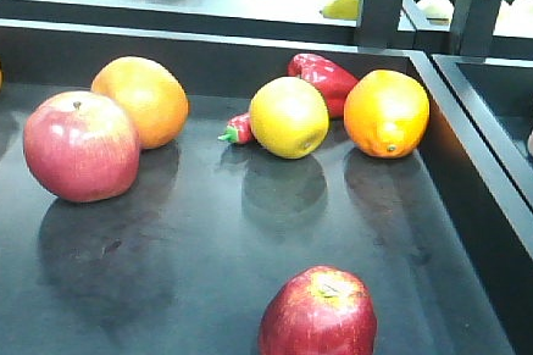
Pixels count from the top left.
**Question:** With an aperture of 14cm, is the gripper wide enough for the lemon near (289, 112)? Return a boolean.
**Answer:** true

**Question:** Toward the red pepper near (332, 81), how far does the lemon near (289, 112) need to go in each camera direction: left/right, up/down, forward/back?
**Answer:** right 4.4cm; up 6.4cm; forward 10.9cm

